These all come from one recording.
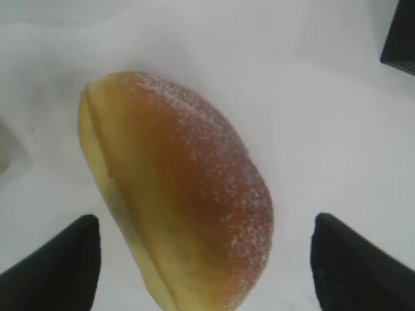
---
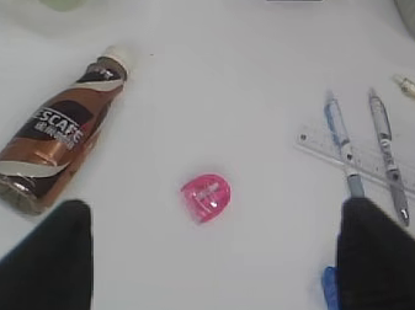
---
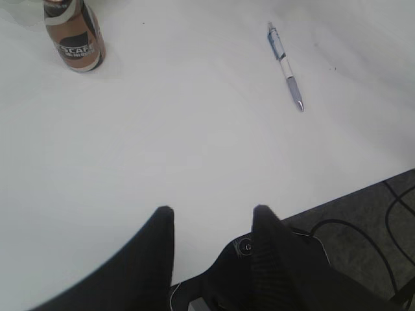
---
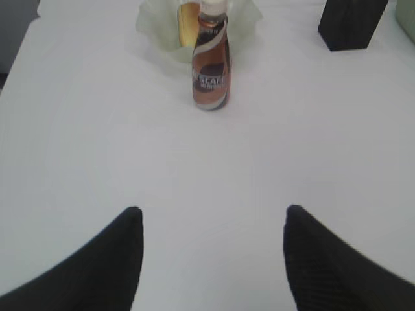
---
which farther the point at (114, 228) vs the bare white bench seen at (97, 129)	bare white bench seen at (97, 129)
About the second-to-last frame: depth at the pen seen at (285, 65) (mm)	478
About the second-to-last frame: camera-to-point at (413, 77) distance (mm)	516
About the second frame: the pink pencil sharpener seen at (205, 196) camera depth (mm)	538
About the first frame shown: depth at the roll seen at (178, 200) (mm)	120
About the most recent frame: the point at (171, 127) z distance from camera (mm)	461
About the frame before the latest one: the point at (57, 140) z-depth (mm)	405
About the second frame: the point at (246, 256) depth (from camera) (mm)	545
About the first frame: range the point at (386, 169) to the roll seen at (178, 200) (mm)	155
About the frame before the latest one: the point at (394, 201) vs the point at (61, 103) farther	point at (394, 201)
